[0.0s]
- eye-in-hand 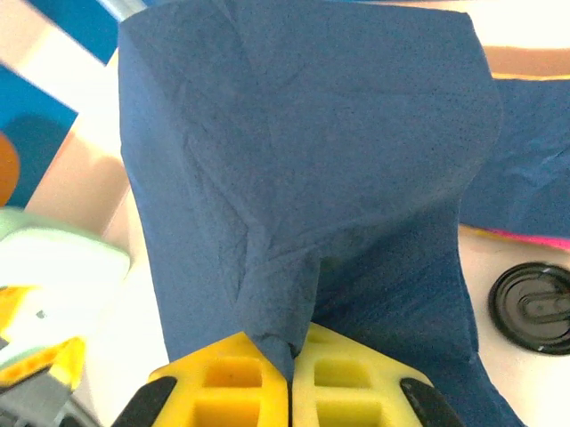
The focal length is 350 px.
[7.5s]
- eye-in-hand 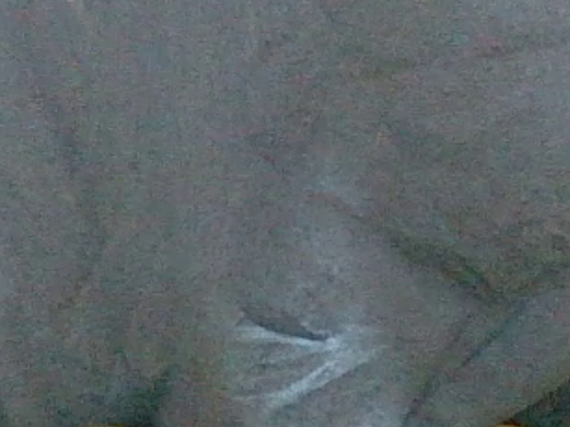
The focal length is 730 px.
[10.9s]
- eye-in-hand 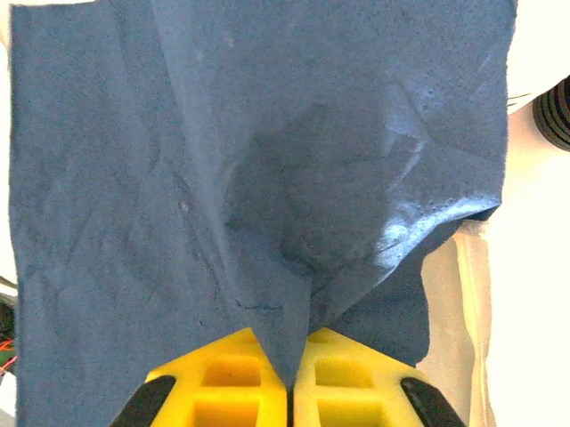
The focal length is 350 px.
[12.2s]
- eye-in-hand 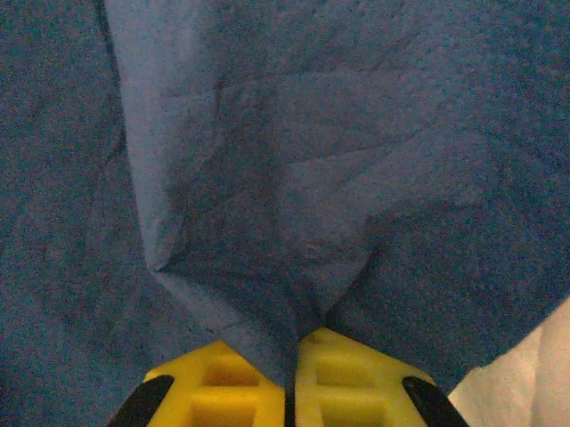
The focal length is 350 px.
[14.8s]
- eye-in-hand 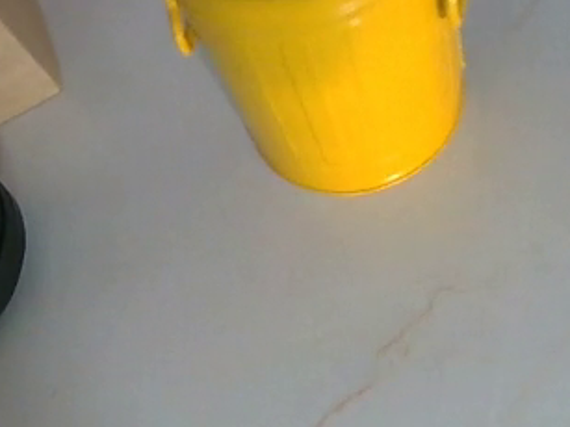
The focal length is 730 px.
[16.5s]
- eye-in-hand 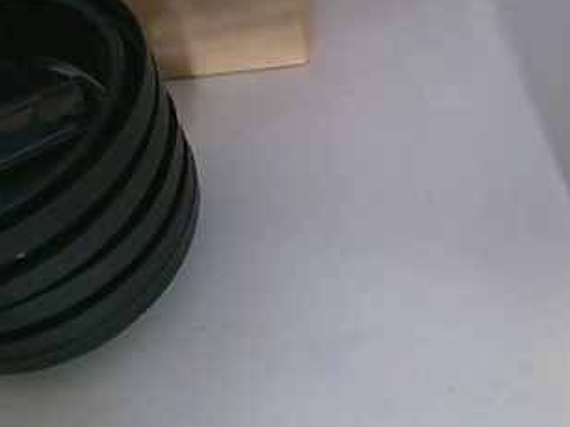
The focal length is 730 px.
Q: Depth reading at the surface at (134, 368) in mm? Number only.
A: 187
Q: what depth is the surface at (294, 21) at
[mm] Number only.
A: 240
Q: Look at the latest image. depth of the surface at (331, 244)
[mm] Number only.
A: 203
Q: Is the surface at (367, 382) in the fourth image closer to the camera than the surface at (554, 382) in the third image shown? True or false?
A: True
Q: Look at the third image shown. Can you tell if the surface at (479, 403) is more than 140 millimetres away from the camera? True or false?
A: True
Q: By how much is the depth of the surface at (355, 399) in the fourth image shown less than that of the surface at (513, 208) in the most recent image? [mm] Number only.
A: 143
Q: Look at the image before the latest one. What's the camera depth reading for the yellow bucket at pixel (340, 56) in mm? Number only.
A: 221
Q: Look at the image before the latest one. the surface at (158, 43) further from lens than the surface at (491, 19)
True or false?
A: True
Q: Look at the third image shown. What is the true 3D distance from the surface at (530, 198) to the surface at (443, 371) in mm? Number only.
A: 183
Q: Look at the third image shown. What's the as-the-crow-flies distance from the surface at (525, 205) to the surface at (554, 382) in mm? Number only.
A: 162
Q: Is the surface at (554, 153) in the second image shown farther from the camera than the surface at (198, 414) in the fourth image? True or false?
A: True
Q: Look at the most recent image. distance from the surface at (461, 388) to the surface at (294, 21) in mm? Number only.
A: 131
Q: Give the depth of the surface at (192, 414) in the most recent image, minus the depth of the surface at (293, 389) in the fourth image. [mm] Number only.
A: 112
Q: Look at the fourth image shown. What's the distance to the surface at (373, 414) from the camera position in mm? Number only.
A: 60
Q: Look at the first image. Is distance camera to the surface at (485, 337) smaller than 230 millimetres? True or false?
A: False
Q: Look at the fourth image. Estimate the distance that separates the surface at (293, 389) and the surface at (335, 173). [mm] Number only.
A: 57
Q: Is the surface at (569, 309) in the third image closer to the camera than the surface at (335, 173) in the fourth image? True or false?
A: False
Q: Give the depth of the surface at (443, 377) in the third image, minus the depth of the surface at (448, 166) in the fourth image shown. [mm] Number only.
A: 237
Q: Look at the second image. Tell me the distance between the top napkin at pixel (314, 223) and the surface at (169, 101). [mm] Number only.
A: 24
